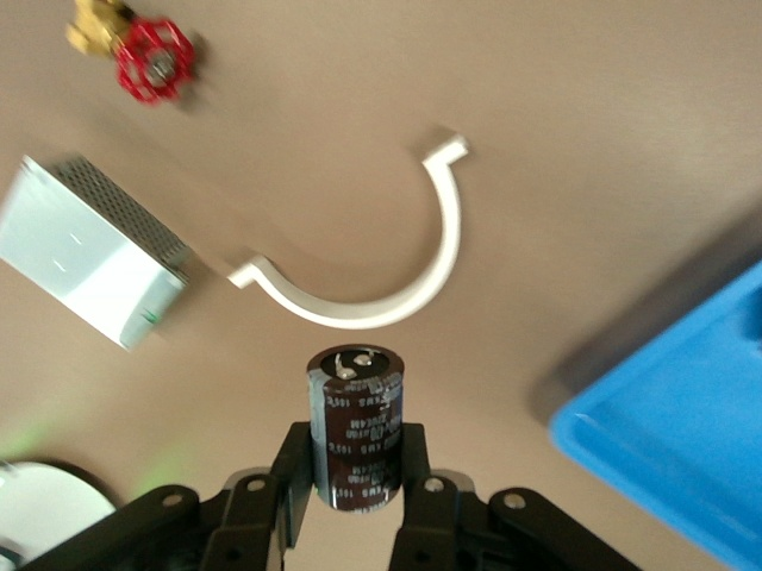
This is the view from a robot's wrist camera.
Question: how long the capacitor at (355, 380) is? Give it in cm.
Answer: 5.1 cm.

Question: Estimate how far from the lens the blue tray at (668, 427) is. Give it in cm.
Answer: 38.9 cm.

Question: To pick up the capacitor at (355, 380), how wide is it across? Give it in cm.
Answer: 2.7 cm.

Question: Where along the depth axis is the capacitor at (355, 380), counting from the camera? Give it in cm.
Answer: 13.0 cm.

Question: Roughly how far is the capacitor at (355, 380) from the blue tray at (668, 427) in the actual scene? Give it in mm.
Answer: 371 mm.

